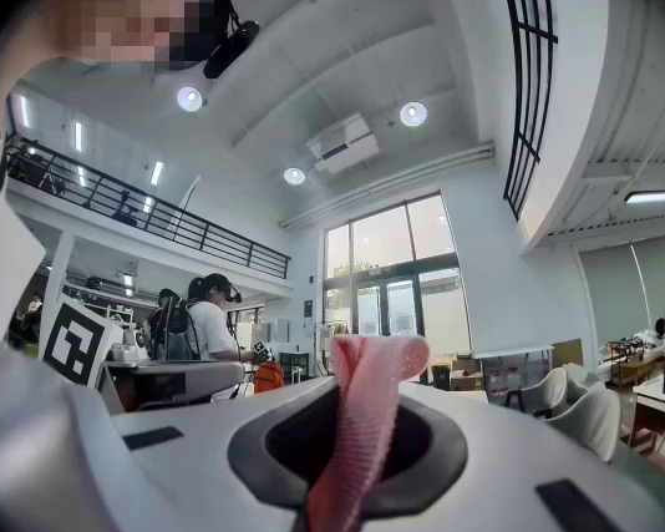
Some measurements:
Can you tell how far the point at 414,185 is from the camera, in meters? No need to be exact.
4.32 m
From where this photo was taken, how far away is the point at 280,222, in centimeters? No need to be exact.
609 cm
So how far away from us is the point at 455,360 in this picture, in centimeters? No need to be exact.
250 cm
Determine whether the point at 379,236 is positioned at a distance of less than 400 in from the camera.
yes
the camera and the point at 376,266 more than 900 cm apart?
no
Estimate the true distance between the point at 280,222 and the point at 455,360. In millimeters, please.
5972 mm
